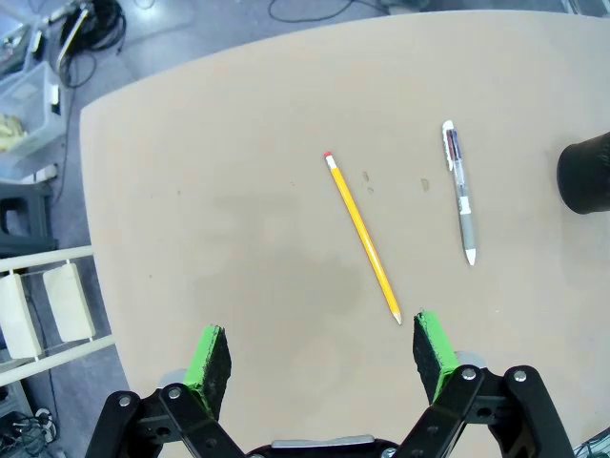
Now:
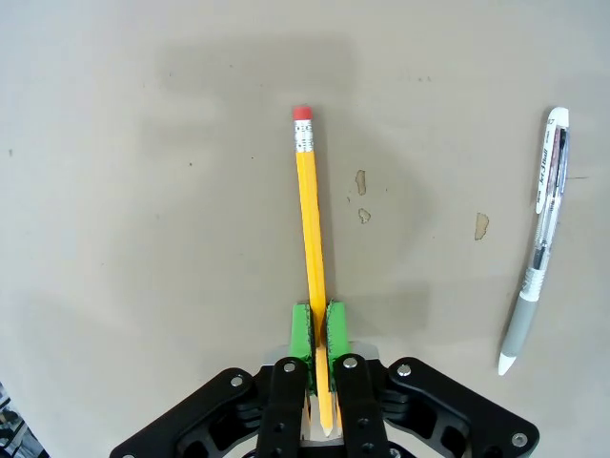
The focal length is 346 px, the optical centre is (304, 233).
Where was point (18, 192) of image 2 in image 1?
[185, 214]
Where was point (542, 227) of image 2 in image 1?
[457, 176]
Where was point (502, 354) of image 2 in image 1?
[466, 250]
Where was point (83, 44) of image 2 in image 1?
[226, 135]
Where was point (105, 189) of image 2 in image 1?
[247, 202]
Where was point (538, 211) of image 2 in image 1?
[451, 169]
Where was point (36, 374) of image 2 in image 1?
[176, 348]
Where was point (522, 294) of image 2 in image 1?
[461, 212]
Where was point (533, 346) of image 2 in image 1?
[487, 247]
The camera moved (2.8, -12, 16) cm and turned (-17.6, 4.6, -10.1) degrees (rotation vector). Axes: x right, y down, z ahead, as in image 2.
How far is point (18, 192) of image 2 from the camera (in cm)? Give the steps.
In image 1: (185, 214)
Lens distortion: too large to triangulate
Estimated depth ≈ 14.8 cm
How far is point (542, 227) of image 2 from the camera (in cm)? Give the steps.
In image 1: (457, 176)
Lens distortion: too large to triangulate
Estimated depth ≈ 13.4 cm
